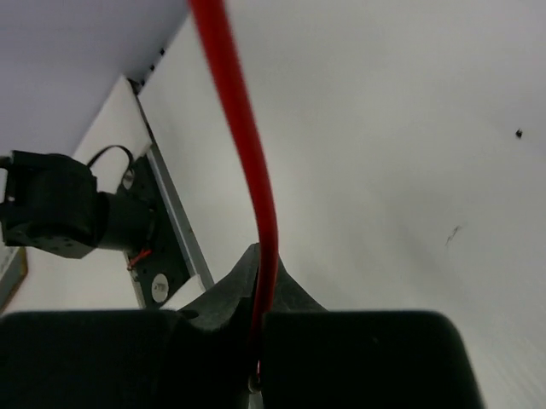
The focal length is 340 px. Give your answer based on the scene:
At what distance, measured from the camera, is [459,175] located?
0.196 metres

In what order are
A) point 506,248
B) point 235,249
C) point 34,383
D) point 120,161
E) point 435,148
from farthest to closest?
point 120,161, point 235,249, point 435,148, point 506,248, point 34,383

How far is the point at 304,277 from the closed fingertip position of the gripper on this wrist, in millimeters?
112

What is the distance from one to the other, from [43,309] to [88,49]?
0.434 metres

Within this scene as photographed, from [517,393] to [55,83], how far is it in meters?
0.634

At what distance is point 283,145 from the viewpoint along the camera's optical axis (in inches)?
11.51

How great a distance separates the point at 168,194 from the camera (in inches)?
15.21

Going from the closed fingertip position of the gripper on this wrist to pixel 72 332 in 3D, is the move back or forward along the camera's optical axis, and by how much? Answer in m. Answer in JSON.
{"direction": "back", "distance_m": 0.117}

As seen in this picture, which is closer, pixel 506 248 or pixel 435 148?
pixel 506 248

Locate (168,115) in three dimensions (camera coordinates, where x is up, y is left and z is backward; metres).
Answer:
(0.116, 0.135, -0.426)

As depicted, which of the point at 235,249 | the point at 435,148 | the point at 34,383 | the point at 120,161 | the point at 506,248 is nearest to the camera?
the point at 34,383

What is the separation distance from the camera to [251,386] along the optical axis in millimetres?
64

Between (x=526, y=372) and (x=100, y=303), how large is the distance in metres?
0.457

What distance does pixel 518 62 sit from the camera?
0.187 m

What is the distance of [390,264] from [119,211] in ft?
0.884

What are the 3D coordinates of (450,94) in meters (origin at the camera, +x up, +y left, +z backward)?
(0.070, -0.109, -0.208)

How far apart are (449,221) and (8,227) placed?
1.062ft

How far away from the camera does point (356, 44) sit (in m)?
0.262

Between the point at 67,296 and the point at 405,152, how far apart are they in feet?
1.736

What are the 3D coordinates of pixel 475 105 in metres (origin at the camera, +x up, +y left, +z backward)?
(0.060, -0.119, -0.198)

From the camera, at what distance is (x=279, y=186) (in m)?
0.286

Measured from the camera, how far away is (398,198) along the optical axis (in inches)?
8.56

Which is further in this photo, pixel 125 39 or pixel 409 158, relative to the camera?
pixel 125 39

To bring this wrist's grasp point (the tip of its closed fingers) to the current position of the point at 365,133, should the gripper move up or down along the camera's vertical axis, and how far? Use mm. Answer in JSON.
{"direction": "up", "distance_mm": 72}

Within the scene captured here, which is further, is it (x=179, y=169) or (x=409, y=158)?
(x=179, y=169)

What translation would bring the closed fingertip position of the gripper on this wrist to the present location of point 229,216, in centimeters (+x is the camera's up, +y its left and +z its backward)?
(1.0, 3.8, -17.0)

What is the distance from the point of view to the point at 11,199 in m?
0.272
